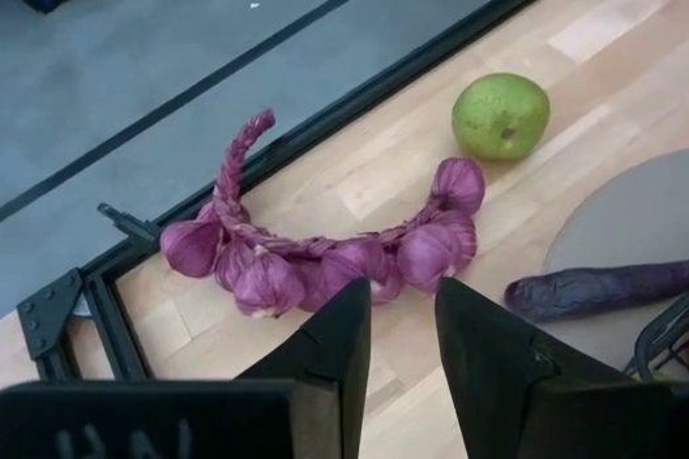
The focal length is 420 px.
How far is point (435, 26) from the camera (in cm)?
179.2
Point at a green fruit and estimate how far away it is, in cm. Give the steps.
Position in the image: (503, 104)
Opposite edges: (453, 116), (548, 116)
Size in pixels = 548 - 453 = 95 px
Actual size ~ 7.9 cm
Distance = focal length * actual size / size in pixels = 420 * 7.9 / 95 = 34.9 cm
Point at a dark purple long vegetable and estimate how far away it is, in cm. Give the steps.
Position in the image: (572, 294)
Opposite edges: (613, 267), (619, 307)
Size in pixels = sqrt((619 - 613)**2 + (307 - 267)**2) = 40 px
Actual size ~ 2.9 cm
Distance = focal length * actual size / size in pixels = 420 * 2.9 / 40 = 30.4 cm
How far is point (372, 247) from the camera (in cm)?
29.0
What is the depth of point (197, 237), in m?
0.337
